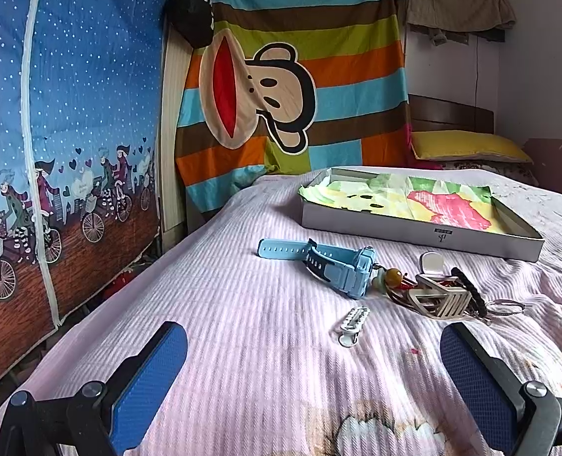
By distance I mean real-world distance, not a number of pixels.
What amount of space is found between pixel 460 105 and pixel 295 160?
118.6 centimetres

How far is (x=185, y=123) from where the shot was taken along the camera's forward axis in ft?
4.81

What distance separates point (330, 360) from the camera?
17.0cm

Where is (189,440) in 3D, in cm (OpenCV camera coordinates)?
(-4.7, 10.2, 11.7)

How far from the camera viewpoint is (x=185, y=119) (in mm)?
1466

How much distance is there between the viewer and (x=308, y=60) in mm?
1633

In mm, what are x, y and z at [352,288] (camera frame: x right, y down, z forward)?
(60, 51, 248)

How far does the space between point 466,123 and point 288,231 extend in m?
1.90

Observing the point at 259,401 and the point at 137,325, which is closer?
the point at 259,401

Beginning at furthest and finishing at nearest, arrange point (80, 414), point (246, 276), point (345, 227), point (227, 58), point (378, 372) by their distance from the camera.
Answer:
1. point (227, 58)
2. point (345, 227)
3. point (246, 276)
4. point (378, 372)
5. point (80, 414)

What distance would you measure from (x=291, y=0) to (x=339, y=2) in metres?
0.30

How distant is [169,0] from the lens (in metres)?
1.03

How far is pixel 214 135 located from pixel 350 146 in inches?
28.77

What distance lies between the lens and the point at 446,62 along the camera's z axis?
5.194ft

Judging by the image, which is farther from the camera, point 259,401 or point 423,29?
point 423,29

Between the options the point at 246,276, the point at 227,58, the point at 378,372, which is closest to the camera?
the point at 378,372

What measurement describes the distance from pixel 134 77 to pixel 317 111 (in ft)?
3.40

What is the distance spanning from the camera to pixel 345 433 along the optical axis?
12.8cm

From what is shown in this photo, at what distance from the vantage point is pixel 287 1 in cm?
151.3

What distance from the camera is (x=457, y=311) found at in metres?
0.22

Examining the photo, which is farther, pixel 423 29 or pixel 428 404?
pixel 423 29

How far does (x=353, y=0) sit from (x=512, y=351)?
6.858 feet

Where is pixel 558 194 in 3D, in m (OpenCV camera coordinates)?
(0.689, -0.094, 0.524)
